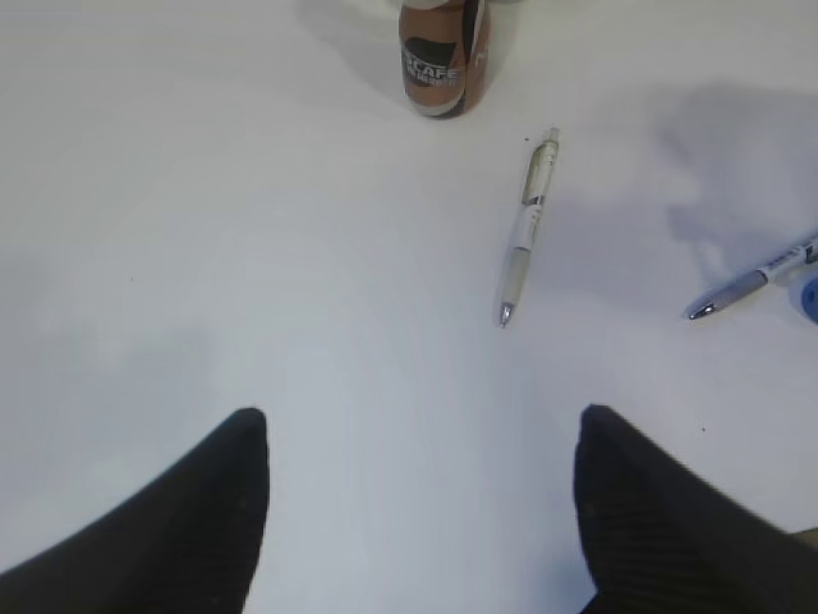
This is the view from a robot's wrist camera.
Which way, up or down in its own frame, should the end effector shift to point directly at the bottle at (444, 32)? up
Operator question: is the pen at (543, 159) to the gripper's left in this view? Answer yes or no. No.
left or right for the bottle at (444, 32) right
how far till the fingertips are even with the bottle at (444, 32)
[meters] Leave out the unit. 0.293
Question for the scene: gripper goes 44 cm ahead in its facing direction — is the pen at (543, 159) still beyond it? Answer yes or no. No.
